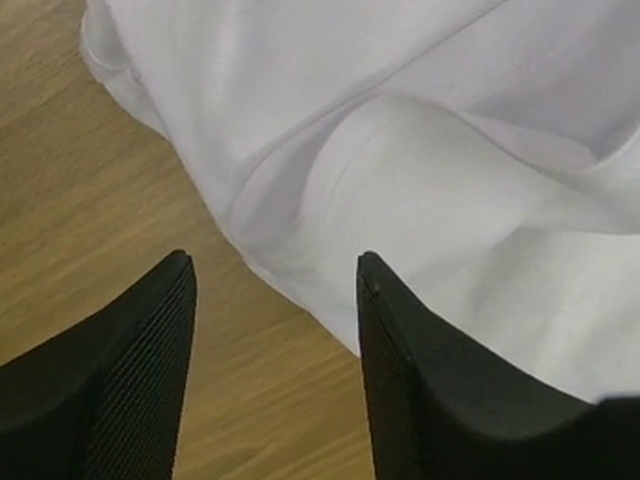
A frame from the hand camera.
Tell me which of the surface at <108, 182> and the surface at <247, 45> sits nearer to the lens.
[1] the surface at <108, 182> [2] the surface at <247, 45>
2
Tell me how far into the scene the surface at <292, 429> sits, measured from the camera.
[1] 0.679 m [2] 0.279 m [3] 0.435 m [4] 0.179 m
2
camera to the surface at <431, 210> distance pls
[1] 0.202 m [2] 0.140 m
1
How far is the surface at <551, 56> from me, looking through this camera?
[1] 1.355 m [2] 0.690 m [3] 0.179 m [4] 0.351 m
3
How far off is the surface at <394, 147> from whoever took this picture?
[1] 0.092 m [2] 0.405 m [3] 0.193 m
3
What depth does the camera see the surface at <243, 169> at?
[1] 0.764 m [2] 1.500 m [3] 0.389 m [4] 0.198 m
4
